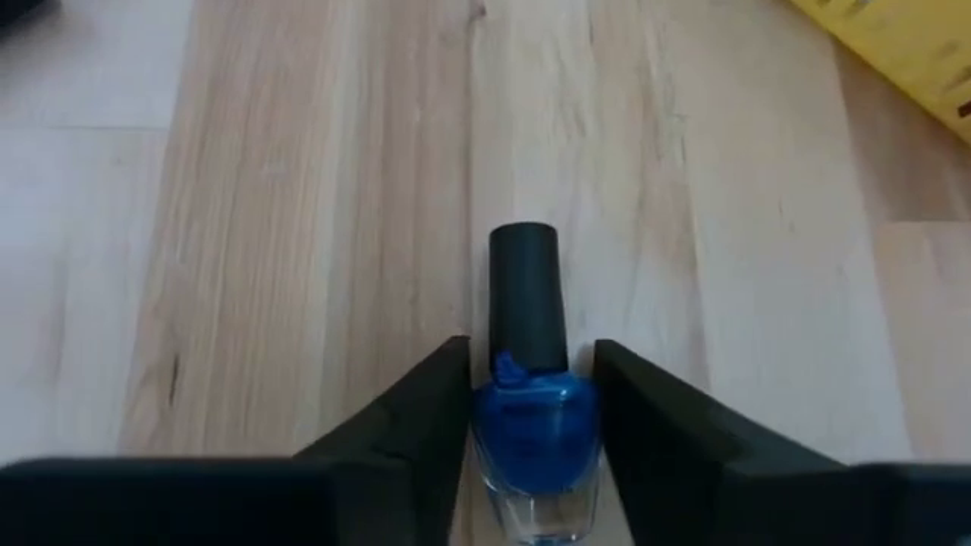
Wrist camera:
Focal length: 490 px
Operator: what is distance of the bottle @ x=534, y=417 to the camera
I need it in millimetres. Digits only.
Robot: 90
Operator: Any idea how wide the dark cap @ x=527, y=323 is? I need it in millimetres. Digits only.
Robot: 15
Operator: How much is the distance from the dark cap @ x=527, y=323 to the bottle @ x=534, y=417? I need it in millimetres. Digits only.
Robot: 18
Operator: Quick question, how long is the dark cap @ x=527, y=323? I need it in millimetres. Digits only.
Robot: 31
